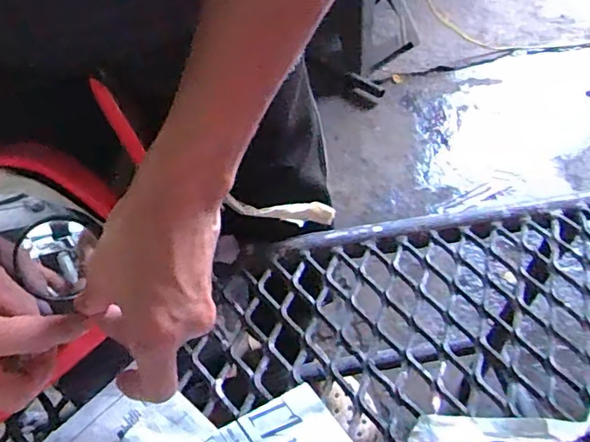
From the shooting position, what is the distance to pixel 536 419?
1.161 ft

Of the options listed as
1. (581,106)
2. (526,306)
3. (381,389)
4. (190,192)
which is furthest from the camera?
(581,106)

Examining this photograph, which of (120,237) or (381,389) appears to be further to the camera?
(381,389)

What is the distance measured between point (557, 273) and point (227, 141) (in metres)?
0.30

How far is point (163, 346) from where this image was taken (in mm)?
276

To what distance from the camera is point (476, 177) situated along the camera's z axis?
125.3cm

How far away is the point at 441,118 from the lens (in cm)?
137.2

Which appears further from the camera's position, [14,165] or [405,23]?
[405,23]

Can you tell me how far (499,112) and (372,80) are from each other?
0.33m

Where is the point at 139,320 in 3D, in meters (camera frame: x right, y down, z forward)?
(-0.078, 0.050, 0.273)

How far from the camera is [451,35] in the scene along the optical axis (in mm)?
1553

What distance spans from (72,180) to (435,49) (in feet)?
4.67

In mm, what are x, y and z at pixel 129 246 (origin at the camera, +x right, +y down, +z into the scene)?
(-83, 13, 275)

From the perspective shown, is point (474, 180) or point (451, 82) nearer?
point (474, 180)

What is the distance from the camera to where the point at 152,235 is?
0.891ft

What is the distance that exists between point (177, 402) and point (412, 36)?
1428mm

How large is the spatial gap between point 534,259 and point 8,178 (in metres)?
0.39

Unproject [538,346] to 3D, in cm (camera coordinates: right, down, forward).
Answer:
(17.3, 9.0, 39.4)

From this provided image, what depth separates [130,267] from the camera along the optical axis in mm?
276

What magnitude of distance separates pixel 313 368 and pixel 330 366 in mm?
13

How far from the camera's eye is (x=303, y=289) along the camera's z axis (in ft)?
1.41

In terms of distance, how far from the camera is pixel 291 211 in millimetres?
409

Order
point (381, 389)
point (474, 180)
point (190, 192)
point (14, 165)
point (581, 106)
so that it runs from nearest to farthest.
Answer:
point (190, 192) < point (14, 165) < point (381, 389) < point (474, 180) < point (581, 106)
